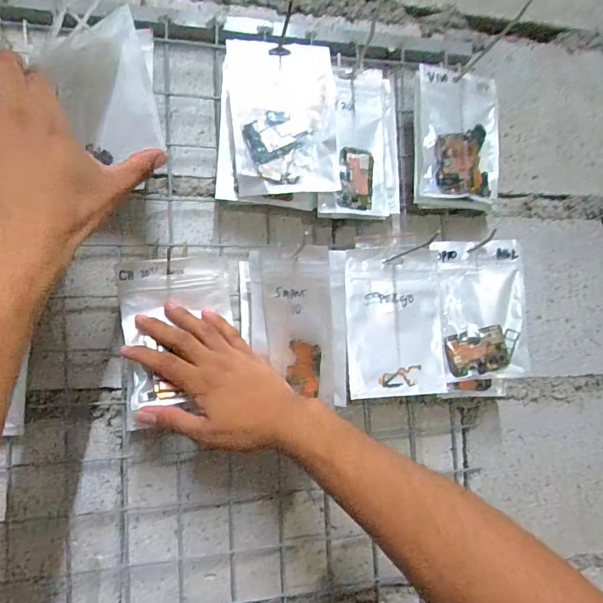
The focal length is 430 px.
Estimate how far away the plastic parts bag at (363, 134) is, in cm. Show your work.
Opposite edges: (364, 69), (360, 219)
Physical size ≈ 16.8 cm
Apparent size = √((364 - 360)² + (219 - 69)²) = 150 px
Distance from the camera = focal length × physical size / apparent size = 430 × 16.8 / 150 = 48.2 cm
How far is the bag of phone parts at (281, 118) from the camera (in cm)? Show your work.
Opposite edges: (272, 43), (272, 195)
Physical size ≈ 15.5 cm
Apparent size = 195 - 43 = 152 px
Distance from the camera = focal length × physical size / apparent size = 430 × 15.5 / 152 = 43.8 cm
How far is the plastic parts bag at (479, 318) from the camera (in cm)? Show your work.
Opposite edges: (473, 242), (487, 396)
Physical size ≈ 17.5 cm
Apparent size = √((487 - 473)² + (396 - 242)²) = 155 px
Distance from the camera = focal length × physical size / apparent size = 430 × 17.5 / 155 = 48.5 cm
